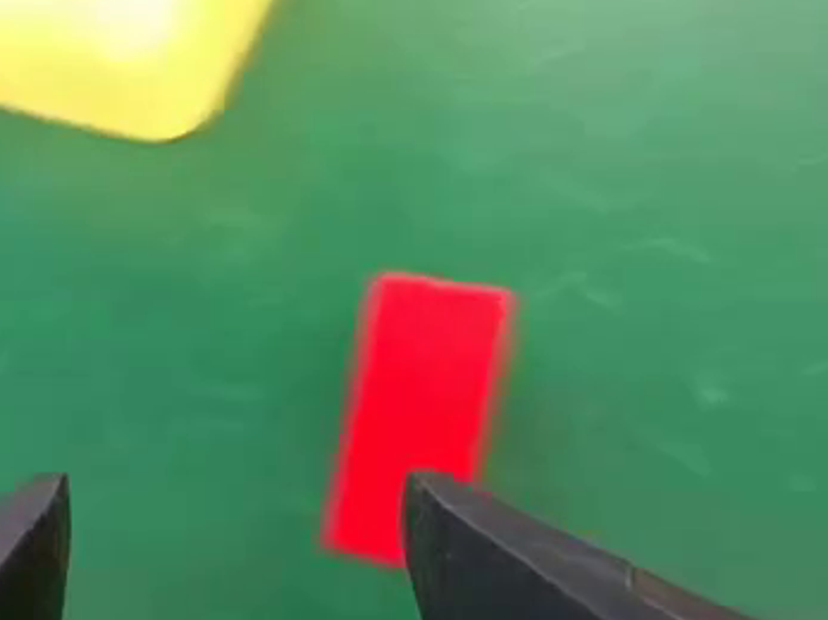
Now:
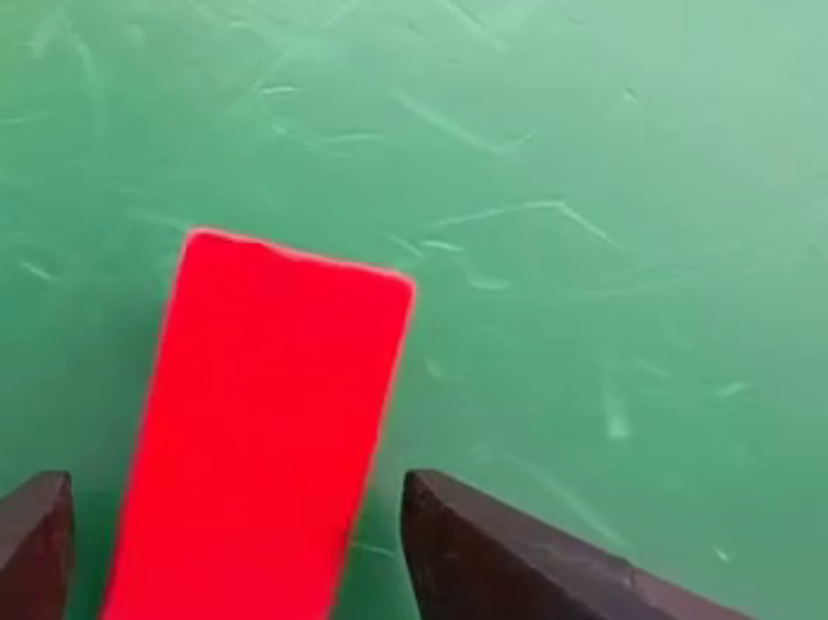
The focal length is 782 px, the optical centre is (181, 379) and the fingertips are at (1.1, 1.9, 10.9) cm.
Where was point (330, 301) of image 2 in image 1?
[458, 308]
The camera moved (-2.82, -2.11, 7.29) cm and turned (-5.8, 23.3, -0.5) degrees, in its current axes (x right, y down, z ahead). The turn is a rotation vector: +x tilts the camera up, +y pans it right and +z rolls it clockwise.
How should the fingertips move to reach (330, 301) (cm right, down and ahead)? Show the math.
Match in image 1: (458, 308)
Lens distortion: small
With the camera's turn undone = (458, 308) rotated by (5.8, -23.3, 0.5) degrees = (131, 233)
Disparity in x = 131 − 330 = -199 px
Pixels from centre = 131 − 181 = -50 px
Depth = (focal length × move right − pixels from centre × move ahead) / disparity = (782 × (-2.82) − (-50) × 7.29) / (-199) = (-2205.24 − (-364.5)) / (-199) = -1840.74 / (-199) = 9.2 cm
Right of the camera = (x − centre x) × depth / focal length = (330 − 181) × 9.2 / 782 = 1.8 cm
Down from the camera = (y − centre y) × depth / focal length = (301 − 379) × 9.2 / 782 = -0.9 cm
From the fingertips = (right, down, depth) − fingertips = (1.8, -0.9, 9.2) − (1.1, 1.9, 10.9) = (0.7, -2.8, -1.7) cm
Between the fingers? no
